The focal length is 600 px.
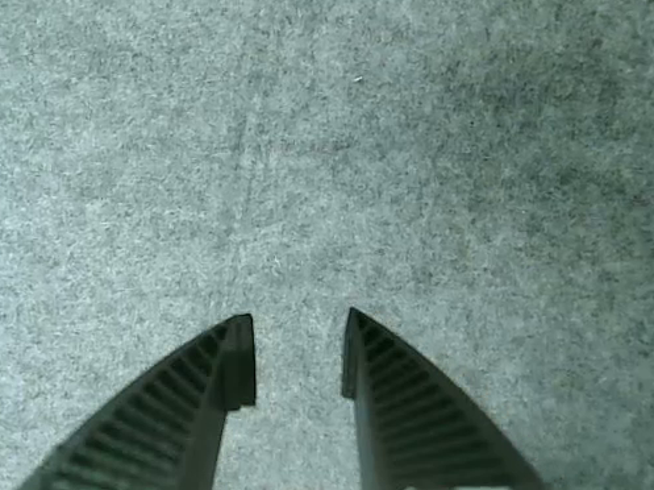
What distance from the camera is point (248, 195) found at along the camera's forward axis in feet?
0.72

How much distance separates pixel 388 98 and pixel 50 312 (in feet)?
0.48

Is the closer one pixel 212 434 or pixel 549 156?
pixel 212 434

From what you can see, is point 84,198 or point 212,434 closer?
point 212,434

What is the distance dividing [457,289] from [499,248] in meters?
0.02

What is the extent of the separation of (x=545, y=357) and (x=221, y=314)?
0.13 m

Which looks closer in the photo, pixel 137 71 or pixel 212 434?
pixel 212 434

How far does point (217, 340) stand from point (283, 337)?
0.349ft

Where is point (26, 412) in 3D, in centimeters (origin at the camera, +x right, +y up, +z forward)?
(-11.2, -6.3, 22.0)

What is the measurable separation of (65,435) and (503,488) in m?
0.19

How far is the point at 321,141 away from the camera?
220 mm

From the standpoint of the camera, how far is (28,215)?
0.694 feet

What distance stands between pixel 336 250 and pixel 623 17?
0.425 ft

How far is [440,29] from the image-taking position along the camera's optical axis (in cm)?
21.5

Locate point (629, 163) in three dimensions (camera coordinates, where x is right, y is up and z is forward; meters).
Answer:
(0.111, 0.030, 0.231)

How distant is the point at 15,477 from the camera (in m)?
0.22

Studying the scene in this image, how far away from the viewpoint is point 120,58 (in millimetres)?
208

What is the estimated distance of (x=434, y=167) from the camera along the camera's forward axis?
22.6 cm

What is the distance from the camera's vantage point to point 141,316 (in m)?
0.22

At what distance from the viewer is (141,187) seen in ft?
0.70

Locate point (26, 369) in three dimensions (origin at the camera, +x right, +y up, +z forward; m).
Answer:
(-0.112, -0.046, 0.218)
